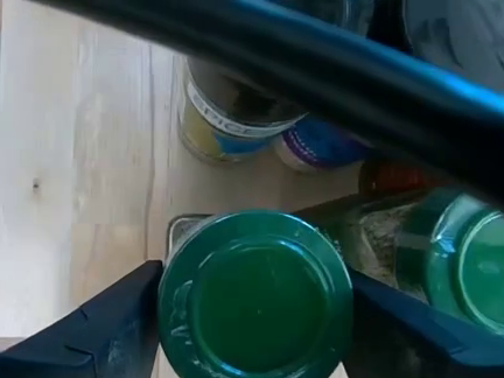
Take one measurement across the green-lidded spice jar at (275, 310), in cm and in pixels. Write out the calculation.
Actual size ≈ 4.2 cm
Endpoints: (158, 310), (351, 310)
Size in the image = 351 - 158 = 193 px
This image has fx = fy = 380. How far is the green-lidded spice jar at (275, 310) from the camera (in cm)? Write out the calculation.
Distance from the camera = focal length * actual size / size in the image = 380 * 4.2 / 193 = 8.3 cm
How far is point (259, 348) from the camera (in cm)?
8.1
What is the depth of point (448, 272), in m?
0.10
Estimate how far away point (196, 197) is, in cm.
23.4
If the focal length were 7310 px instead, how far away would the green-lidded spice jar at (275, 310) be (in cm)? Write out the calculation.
Distance from the camera = focal length * actual size / size in the image = 7310 * 4.2 / 193 = 159.1 cm
